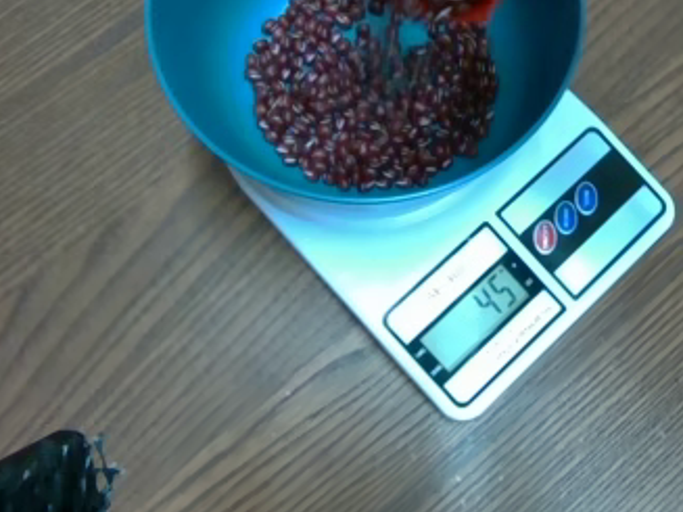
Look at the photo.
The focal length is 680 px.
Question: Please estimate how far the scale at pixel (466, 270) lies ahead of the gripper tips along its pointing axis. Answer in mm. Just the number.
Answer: 202

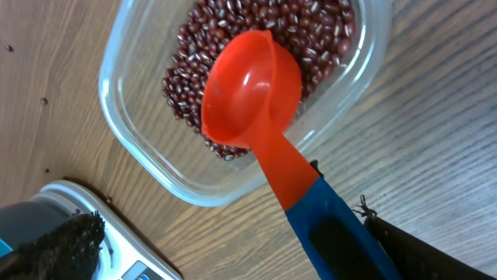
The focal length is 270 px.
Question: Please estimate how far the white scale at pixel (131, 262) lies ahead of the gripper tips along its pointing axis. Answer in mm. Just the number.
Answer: 157

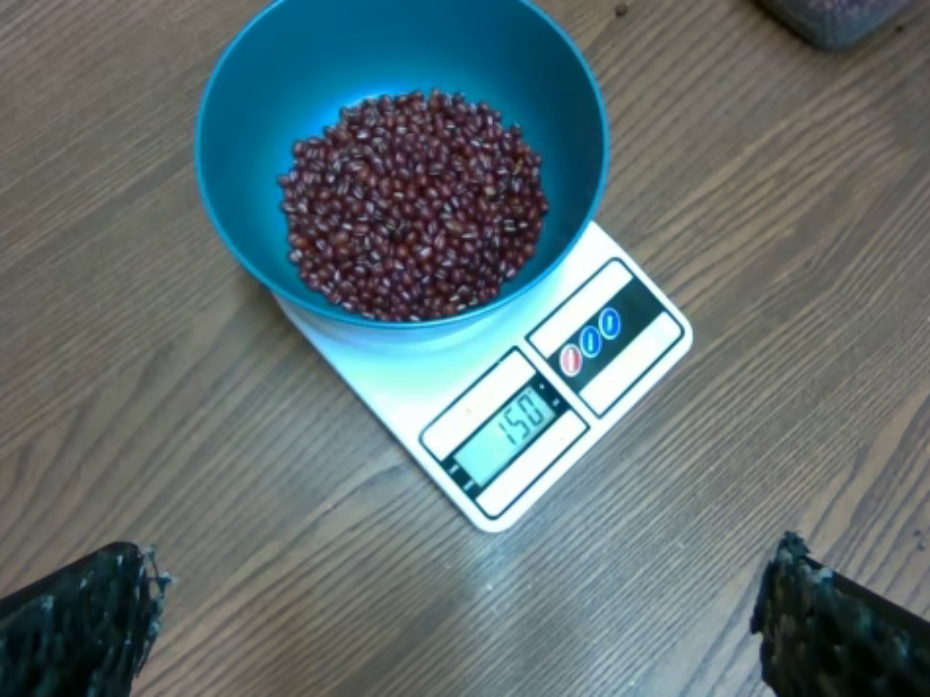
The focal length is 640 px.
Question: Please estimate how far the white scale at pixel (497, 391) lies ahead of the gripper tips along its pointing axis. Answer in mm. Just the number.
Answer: 202

